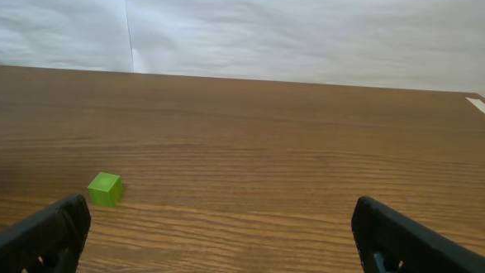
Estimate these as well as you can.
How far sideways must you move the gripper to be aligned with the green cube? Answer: left: 13.7 cm
